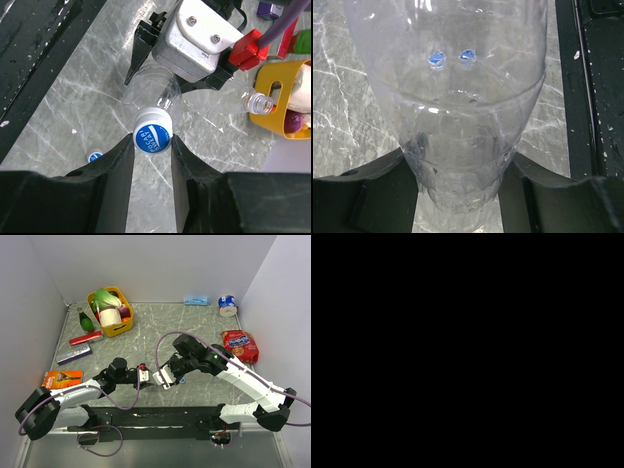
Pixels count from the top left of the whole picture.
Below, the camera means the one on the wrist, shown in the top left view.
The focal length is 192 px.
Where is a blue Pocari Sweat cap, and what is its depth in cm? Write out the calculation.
Position in the image: (152, 136)
Edge pixels: (152, 107), (152, 153)
Apparent span = 153 - 107 = 46 px
Physical span ≈ 3.5 cm
Distance = focal length × physical span / apparent span = 192 × 3.5 / 46 = 14.6 cm
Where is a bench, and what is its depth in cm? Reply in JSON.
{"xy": [58, 121], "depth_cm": 33.9}
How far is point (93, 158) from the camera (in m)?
0.37
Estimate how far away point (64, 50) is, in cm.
32.1
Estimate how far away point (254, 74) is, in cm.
54.7
